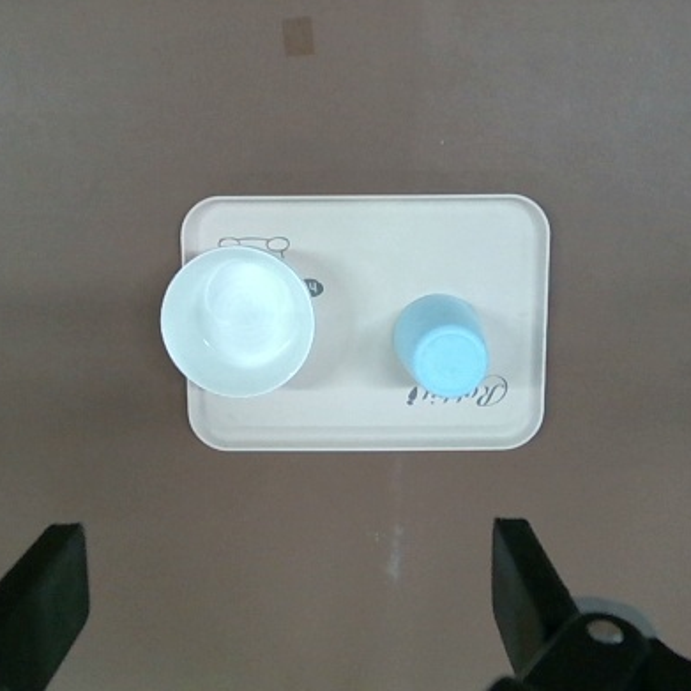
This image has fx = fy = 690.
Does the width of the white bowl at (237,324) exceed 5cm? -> Yep.
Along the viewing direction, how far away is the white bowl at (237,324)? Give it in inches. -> 22.5
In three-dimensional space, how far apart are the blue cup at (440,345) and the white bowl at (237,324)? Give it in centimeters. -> 17.4
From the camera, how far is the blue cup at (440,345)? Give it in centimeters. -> 50.0
